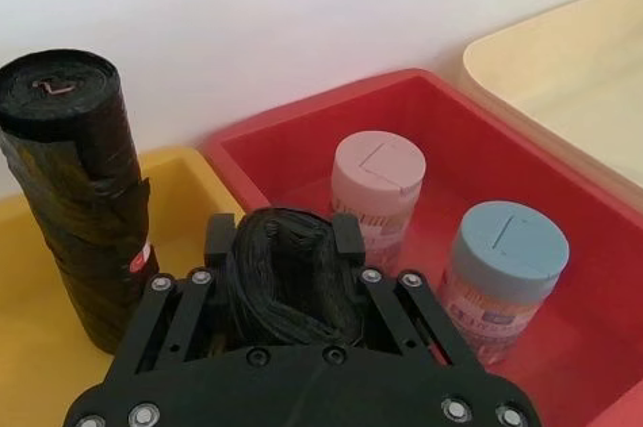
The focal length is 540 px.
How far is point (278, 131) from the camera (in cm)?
34.9
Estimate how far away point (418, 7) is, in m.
0.38
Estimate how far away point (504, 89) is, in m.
0.47
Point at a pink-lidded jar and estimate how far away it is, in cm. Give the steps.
Pixel: (378, 173)
Opposite edges: (332, 184), (412, 210)
Apparent span = √((412 - 332)² + (210 - 184)²) = 84 px
True span ≈ 4.7 cm
Depth = focal length · true span / apparent span = 540 · 4.7 / 84 = 30.2 cm
